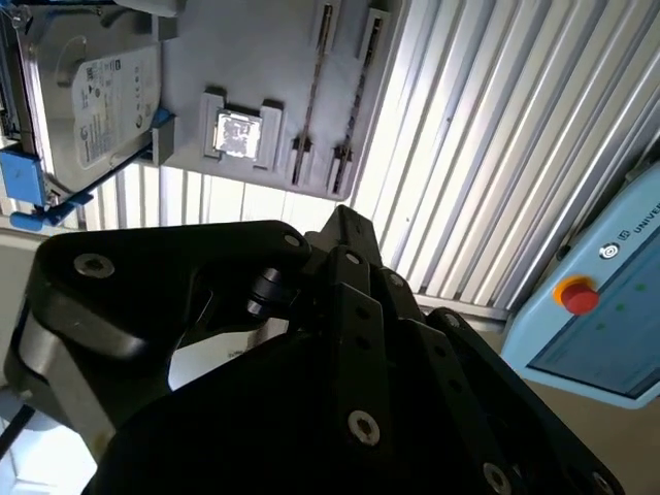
dist the red button near (579, 296) to the pale blue pendant near (608, 331) - 0.091m.
width across the red button - 0.036m.
